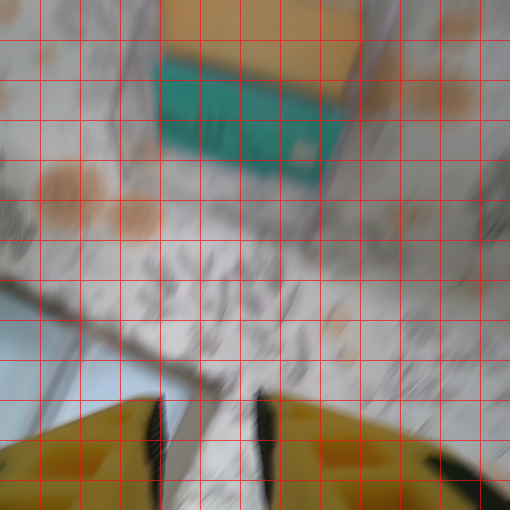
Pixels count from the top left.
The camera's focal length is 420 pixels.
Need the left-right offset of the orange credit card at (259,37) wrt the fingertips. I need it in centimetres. right by 2.3 centimeters
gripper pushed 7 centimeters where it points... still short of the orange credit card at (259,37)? yes
